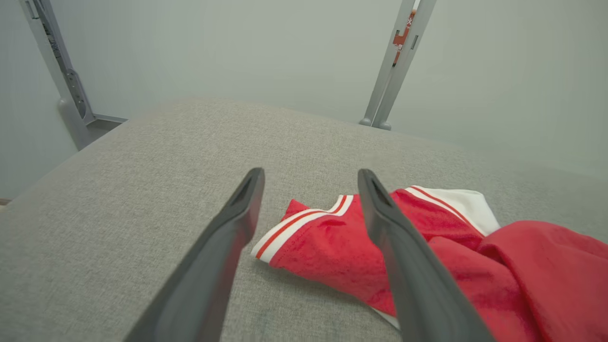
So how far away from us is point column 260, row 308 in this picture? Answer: 17.6 centimeters
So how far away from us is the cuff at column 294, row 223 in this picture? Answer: 18.1 centimeters
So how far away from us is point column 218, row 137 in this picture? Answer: 32.8 centimeters
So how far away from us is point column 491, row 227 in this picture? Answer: 22.5 centimeters
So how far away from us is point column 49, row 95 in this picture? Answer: 52.3 centimeters
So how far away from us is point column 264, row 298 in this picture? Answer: 18.1 centimeters
